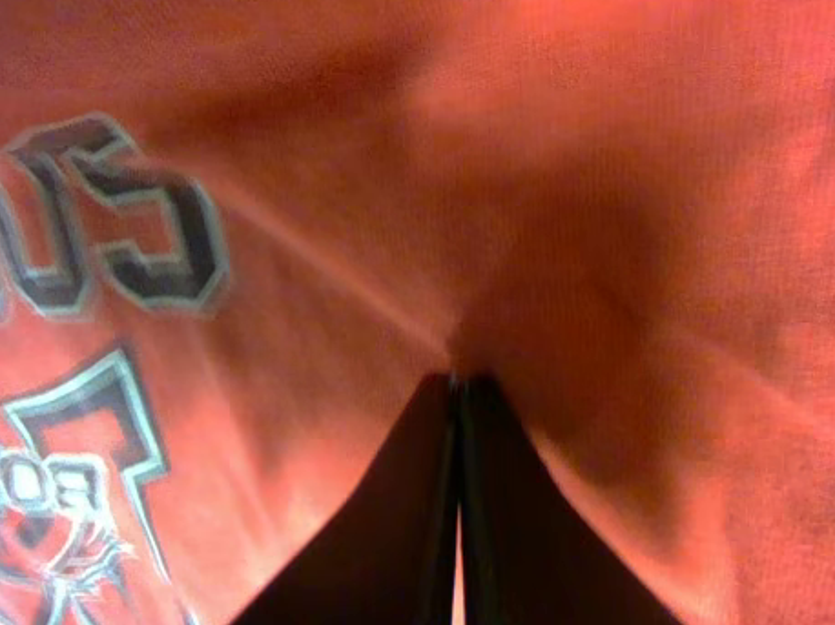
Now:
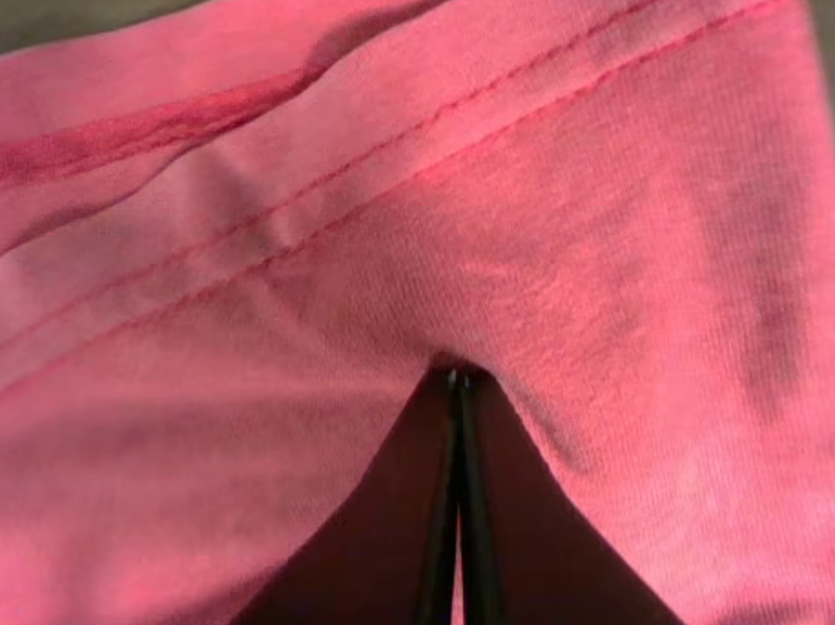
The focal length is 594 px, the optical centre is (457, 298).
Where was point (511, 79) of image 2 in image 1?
out of view
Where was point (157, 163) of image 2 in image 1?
out of view
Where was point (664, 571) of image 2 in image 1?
out of view
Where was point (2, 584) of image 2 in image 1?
out of view
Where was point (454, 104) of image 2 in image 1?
out of view
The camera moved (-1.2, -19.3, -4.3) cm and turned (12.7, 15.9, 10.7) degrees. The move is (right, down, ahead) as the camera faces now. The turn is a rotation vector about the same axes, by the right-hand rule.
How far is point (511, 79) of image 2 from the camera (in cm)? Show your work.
Same point in image 1: out of view, so can't triangulate
Depth by eye ≈ 9.3 cm
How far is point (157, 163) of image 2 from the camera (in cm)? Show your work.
Same point in image 1: out of view, so can't triangulate
Depth by eye ≈ 10.4 cm
